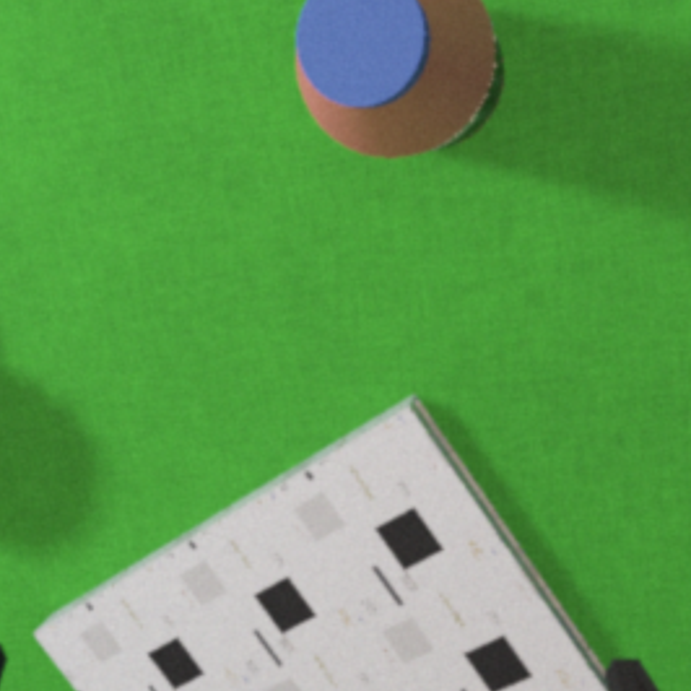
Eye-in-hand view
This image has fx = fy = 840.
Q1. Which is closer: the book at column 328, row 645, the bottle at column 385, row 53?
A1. bottle

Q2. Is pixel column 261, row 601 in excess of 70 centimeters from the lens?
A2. No

